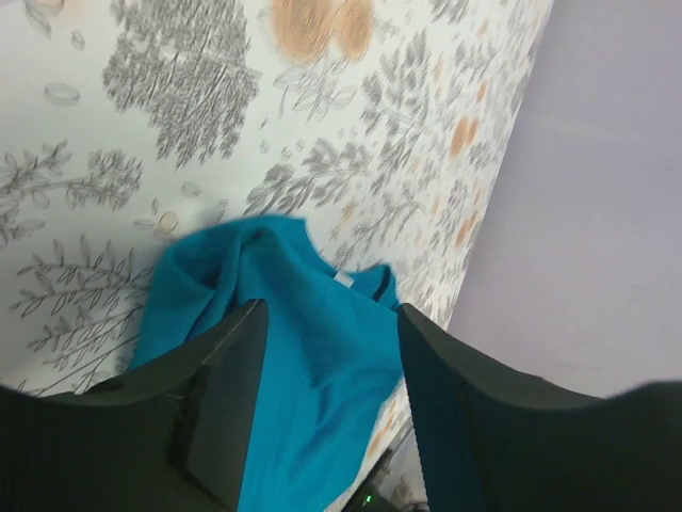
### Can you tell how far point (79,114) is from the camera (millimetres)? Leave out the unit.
109

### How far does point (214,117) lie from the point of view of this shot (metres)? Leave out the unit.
0.147

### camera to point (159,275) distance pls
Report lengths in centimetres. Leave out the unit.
14.7

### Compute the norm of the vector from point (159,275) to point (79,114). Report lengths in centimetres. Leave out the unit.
5.8

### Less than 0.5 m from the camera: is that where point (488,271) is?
no

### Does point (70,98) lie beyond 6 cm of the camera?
yes

